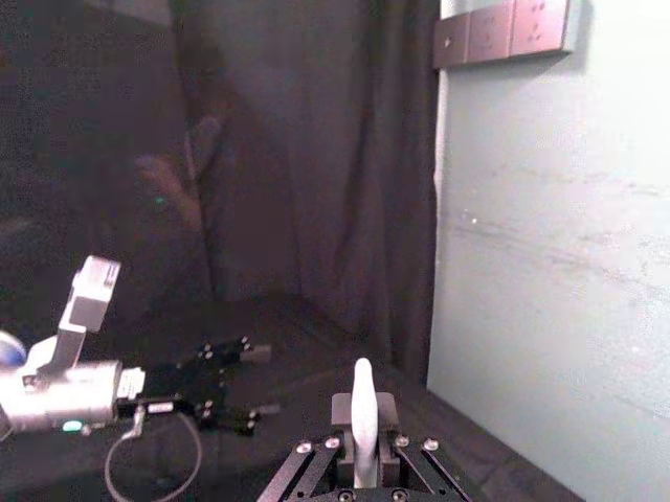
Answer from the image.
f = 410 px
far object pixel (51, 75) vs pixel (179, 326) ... pixel (179, 326)
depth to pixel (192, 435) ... 20.2 inches
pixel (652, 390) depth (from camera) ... 24.6 inches
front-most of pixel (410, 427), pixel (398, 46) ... pixel (410, 427)
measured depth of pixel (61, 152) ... 27.1 inches
